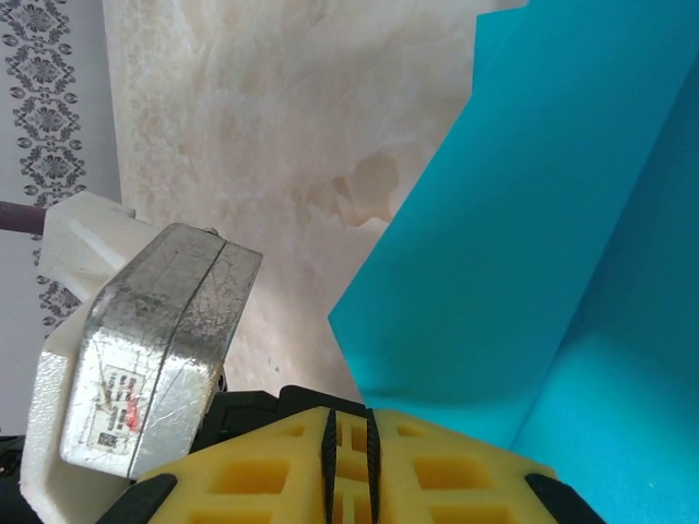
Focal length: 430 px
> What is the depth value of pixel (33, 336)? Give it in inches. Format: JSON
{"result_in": 22.7}
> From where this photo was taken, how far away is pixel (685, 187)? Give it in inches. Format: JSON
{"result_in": 3.2}
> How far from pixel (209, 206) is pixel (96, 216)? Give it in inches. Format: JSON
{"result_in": 8.0}
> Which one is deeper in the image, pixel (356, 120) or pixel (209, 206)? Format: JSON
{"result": "pixel (209, 206)"}
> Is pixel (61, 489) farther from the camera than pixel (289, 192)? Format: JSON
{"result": false}
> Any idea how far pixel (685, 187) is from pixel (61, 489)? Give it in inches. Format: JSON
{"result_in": 5.4}
